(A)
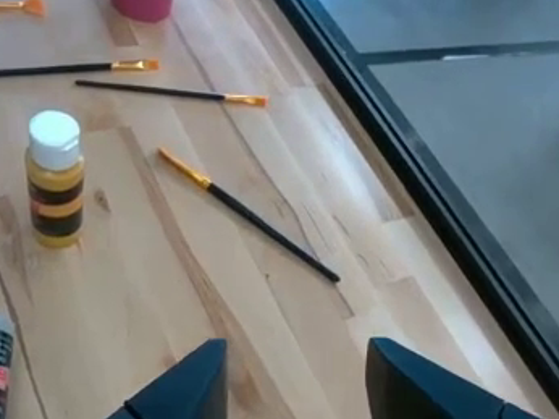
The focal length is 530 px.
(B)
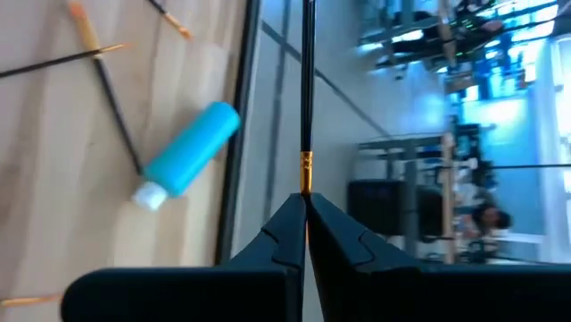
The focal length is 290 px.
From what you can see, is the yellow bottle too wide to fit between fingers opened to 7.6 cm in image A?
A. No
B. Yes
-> A
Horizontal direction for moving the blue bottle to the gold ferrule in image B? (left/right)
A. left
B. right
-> B
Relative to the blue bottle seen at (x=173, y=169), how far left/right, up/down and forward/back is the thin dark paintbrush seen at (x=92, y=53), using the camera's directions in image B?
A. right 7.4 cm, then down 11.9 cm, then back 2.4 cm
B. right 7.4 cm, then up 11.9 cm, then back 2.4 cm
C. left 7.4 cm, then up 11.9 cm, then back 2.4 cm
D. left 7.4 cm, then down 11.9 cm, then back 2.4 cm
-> C
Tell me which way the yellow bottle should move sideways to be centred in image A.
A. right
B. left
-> A
